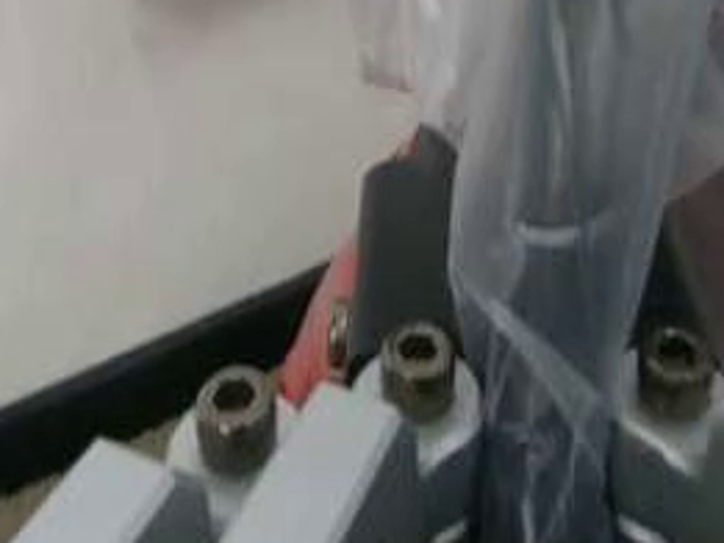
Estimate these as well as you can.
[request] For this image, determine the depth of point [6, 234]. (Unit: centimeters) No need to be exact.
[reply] about 51 centimeters
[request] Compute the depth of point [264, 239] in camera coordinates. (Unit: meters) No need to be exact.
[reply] about 0.58 meters
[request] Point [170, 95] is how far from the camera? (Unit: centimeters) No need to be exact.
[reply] about 51 centimeters
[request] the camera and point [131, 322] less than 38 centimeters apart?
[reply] no
